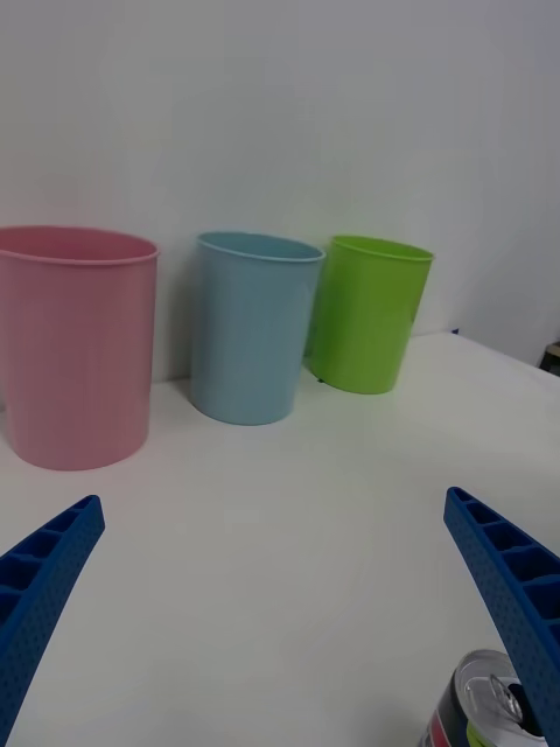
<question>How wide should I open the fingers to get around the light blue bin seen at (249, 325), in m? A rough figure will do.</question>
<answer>0.15 m</answer>
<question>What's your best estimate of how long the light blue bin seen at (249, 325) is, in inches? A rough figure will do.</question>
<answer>I make the light blue bin seen at (249, 325) about 11 in.</answer>
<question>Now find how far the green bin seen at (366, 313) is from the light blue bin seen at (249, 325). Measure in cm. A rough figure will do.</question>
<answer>Roughly 22 cm.</answer>
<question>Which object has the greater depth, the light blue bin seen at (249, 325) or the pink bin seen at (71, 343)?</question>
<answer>The light blue bin, it's more distant.</answer>
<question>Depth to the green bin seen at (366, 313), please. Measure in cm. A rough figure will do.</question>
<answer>Roughly 69 cm.</answer>
